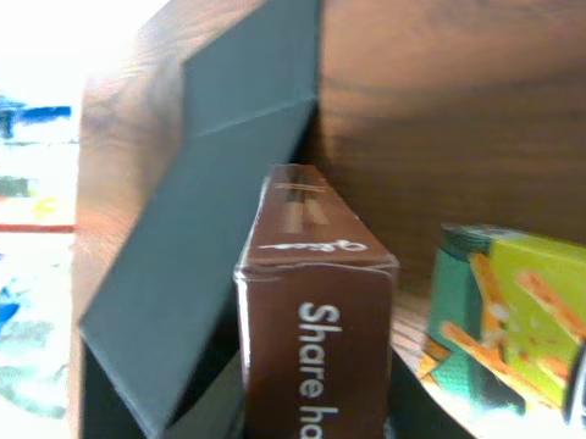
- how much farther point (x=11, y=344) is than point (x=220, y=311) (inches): 35.8
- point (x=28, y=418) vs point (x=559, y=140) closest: point (x=559, y=140)
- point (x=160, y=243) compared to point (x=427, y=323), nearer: point (x=427, y=323)
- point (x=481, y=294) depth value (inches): 4.3
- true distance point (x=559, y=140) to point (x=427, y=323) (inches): 2.7
